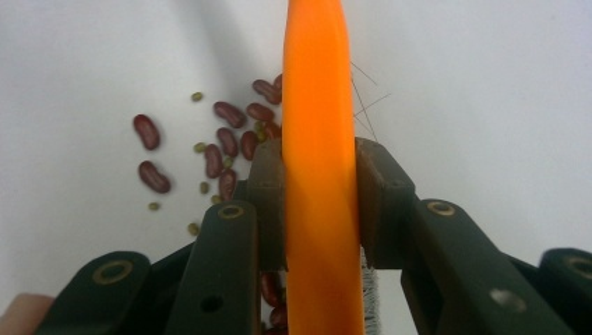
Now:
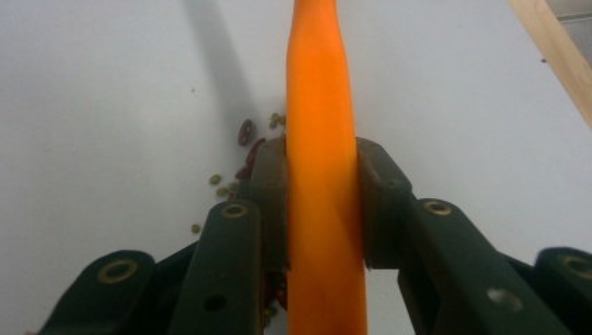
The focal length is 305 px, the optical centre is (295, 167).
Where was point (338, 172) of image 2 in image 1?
moved
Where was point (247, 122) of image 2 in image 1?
hidden
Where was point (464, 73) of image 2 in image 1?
[558, 81]
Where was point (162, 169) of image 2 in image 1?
hidden
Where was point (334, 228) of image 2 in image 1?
moved
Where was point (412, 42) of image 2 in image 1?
[500, 51]
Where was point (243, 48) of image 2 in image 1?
hidden
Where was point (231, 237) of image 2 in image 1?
on the gripper
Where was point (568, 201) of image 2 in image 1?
out of view
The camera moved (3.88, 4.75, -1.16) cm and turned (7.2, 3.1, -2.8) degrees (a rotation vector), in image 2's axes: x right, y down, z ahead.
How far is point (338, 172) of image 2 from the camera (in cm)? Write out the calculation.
Same point in image 1: it moved, so can't triangulate
Depth ≈ 8.5 cm
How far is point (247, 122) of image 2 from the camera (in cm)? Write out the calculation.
Same point in image 1: hidden, so can't triangulate
Depth ≈ 16.3 cm
